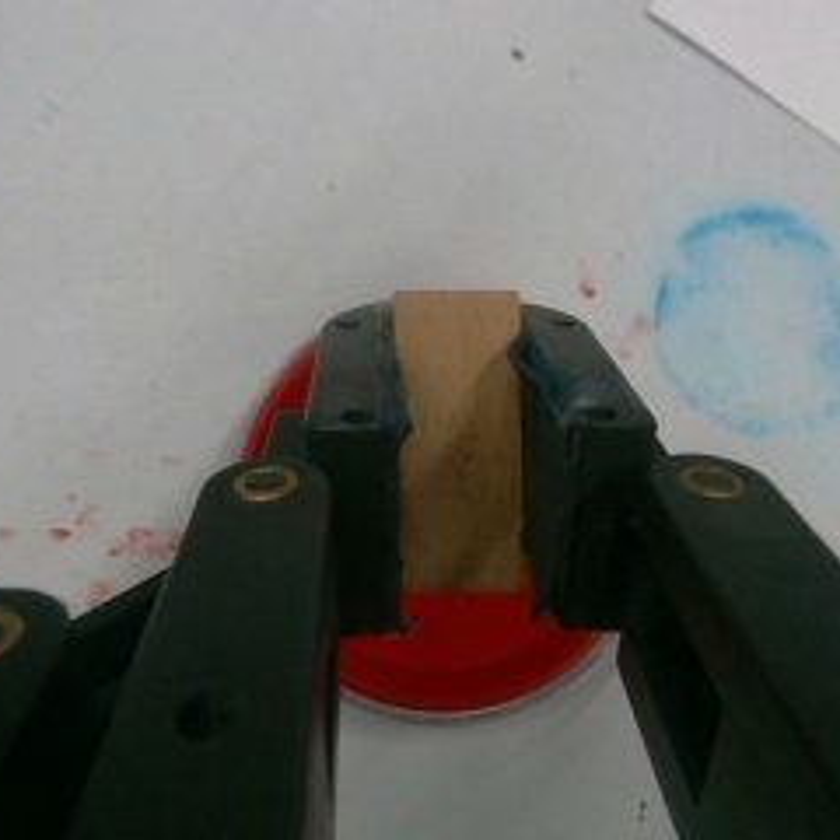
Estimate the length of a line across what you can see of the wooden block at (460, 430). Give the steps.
Actual size: about 3.9 cm
Edge pixels: (457, 290), (465, 588)
Size in pixels = sqrt((465 - 457)^2 + (588 - 290)^2) = 298 px
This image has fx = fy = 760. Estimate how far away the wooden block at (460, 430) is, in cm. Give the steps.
Distance = focal length * actual size / size in pixels = 760 * 3.9 / 298 = 9.9 cm
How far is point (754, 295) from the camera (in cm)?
15.9
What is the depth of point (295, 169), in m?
0.17
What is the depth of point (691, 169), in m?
0.17
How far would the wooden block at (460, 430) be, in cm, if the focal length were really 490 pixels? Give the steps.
Distance = focal length * actual size / size in pixels = 490 * 3.9 / 298 = 6.4 cm
